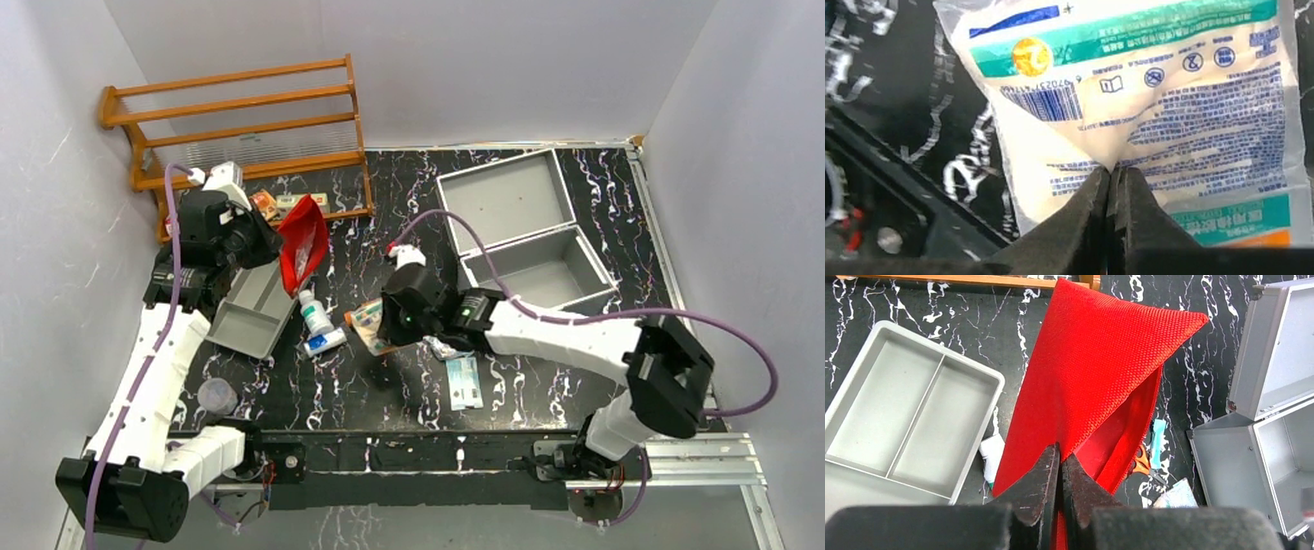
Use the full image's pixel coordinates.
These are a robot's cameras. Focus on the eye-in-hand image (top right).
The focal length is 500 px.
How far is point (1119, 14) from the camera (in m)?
0.119
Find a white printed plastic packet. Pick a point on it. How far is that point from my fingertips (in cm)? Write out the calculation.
Where the fingertips would meet: at (1111, 176), depth: about 14.9 cm
White printed plastic packet: at (1151, 90), depth: about 12.6 cm
Ahead = object depth - fingertip depth = 12.6 - 14.9 = -2.3 cm
Right of the fingertips: about 1.1 cm
Down from the fingertips: about -2.4 cm
Distance = sqrt(ahead^2 + right^2 + down^2) = sqrt((-2.3)^2 + 1.1^2 + (-2.4)^2) = 3.5 cm
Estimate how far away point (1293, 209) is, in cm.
14.1
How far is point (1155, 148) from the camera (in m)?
0.133
